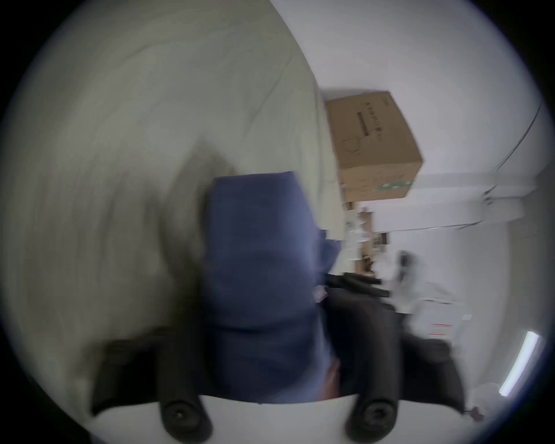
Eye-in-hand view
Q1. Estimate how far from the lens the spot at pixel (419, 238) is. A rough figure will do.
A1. ~83 in

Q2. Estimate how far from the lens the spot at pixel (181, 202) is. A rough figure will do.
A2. ~3 in

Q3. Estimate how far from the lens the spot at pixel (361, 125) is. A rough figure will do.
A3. ~30 in

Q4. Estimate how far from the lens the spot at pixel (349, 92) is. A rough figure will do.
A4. ~32 in

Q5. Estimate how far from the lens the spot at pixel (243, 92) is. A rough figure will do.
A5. ~5 in

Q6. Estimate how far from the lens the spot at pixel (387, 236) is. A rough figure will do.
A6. ~94 in

